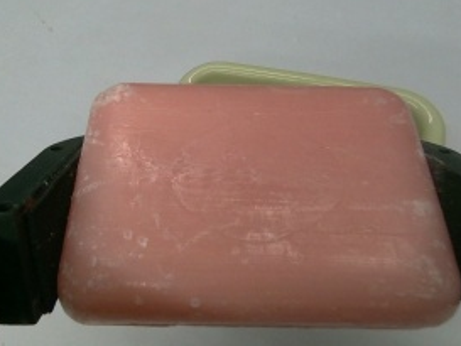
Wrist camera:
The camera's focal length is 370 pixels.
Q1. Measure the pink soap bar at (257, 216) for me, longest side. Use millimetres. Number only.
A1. 70

